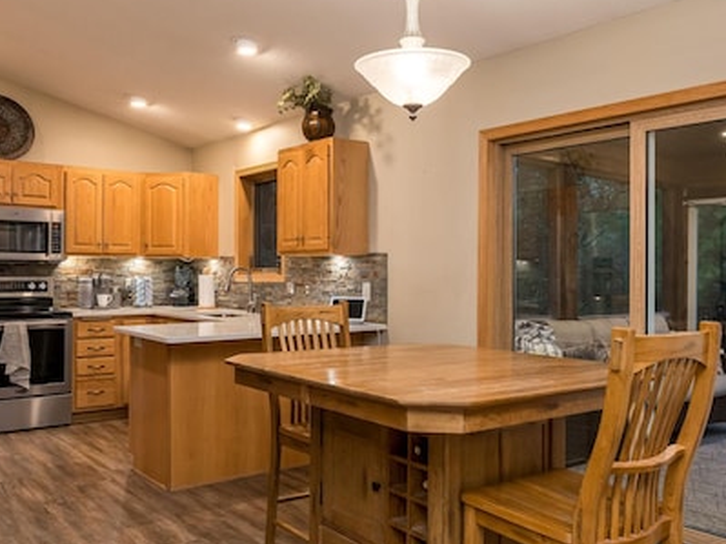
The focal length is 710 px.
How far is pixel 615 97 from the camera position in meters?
3.38

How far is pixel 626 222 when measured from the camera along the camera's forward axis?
11.3ft

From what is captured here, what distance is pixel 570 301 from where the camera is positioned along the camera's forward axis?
3.77 metres

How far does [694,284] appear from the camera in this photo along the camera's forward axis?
10.5ft

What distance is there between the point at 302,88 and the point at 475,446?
11.2 feet

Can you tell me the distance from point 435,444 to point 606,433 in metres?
0.55

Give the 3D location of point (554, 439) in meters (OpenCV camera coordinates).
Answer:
(0.65, 0.57, 2.38)

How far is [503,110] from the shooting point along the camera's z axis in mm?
3966

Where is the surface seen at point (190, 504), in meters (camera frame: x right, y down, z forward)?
(-0.92, 1.24, 3.79)

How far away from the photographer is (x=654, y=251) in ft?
11.0

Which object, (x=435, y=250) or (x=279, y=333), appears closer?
(x=279, y=333)

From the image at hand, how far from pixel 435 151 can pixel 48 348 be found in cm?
343

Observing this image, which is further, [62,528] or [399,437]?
[62,528]

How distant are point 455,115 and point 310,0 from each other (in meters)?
1.09

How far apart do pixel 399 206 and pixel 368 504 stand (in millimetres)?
2650

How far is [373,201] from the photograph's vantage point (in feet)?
16.1

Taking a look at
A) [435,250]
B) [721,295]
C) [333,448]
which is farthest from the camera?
[435,250]

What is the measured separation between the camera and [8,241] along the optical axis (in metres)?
5.79

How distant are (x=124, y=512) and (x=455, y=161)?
2677 mm

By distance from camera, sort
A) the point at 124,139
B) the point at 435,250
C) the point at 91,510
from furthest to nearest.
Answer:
1. the point at 124,139
2. the point at 435,250
3. the point at 91,510

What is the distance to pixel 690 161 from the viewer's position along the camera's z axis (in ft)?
10.4

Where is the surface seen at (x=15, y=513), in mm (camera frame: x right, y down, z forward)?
(-1754, 1223, 3613)
